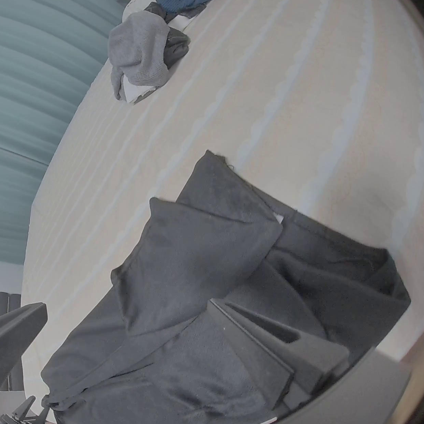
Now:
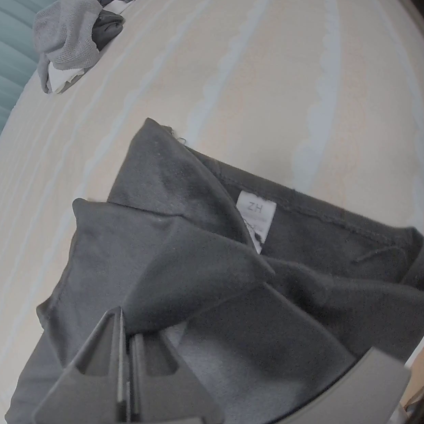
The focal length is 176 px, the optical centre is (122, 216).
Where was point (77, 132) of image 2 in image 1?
[152, 144]
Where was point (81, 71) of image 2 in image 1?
[153, 88]
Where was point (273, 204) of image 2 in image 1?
[281, 217]
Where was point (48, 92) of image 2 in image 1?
[120, 99]
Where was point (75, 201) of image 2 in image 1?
[151, 199]
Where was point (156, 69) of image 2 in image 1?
[218, 103]
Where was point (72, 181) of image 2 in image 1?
[147, 183]
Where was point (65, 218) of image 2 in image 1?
[139, 209]
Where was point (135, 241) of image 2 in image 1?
[193, 230]
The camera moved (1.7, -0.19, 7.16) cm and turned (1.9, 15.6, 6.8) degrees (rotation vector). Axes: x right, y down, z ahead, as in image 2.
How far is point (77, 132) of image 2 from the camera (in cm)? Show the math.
In image 1: (152, 144)
Lens distortion: too large to triangulate
Estimated depth ≈ 21.2 cm
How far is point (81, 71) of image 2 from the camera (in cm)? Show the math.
In image 1: (153, 88)
Lens distortion: too large to triangulate
Estimated depth ≈ 24.6 cm
